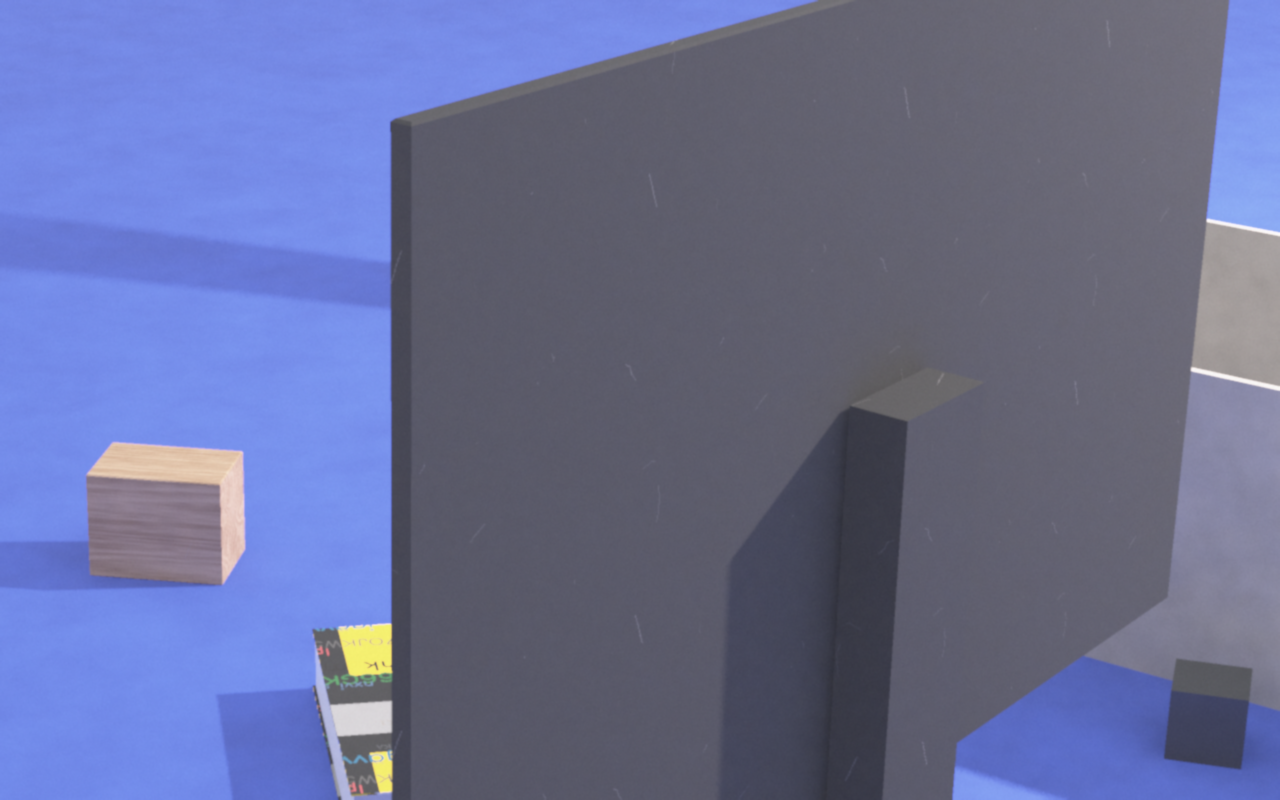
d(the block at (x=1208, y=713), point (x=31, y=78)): 1.55 meters
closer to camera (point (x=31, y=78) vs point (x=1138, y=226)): point (x=1138, y=226)
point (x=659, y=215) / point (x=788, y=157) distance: 0.07 meters
